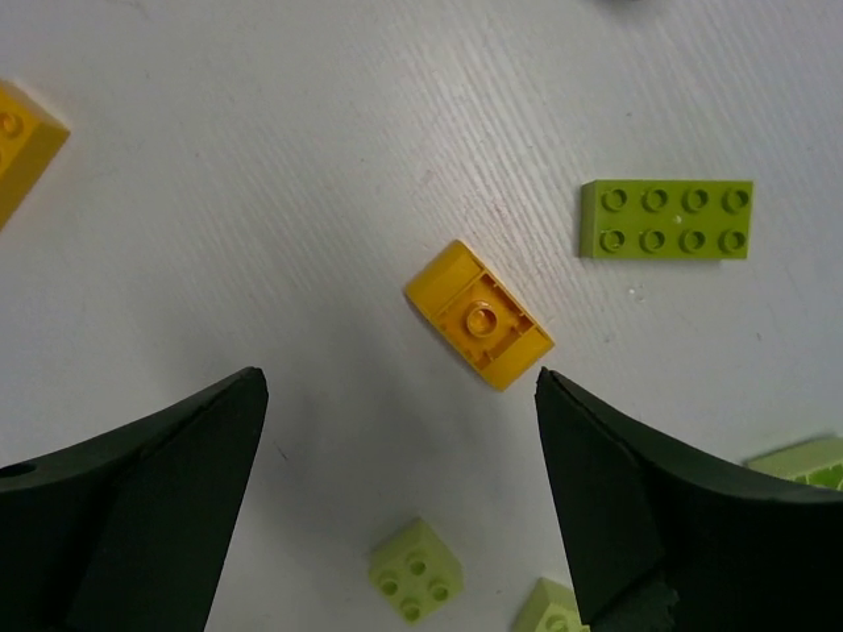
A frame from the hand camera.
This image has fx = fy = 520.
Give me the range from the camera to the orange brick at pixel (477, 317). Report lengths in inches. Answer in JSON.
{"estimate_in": 8.5}
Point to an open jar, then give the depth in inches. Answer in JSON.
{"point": null, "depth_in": null}
